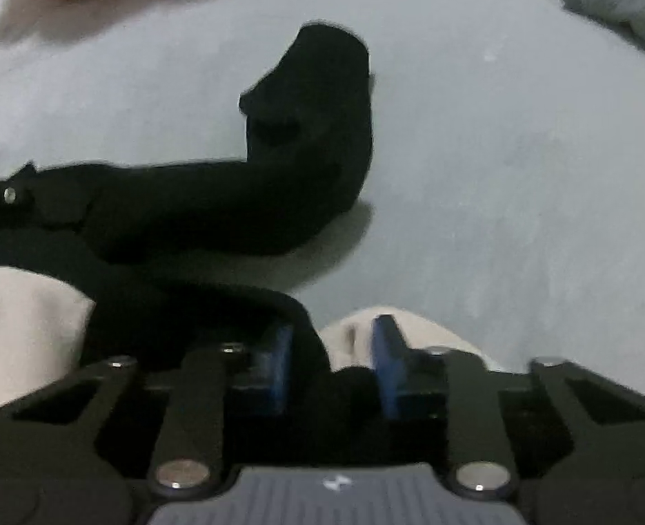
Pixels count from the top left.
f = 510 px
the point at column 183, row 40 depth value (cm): 35.3
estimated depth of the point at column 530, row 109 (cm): 25.9
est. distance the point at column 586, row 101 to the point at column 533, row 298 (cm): 13.7
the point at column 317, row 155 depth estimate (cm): 22.1
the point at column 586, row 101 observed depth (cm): 25.7
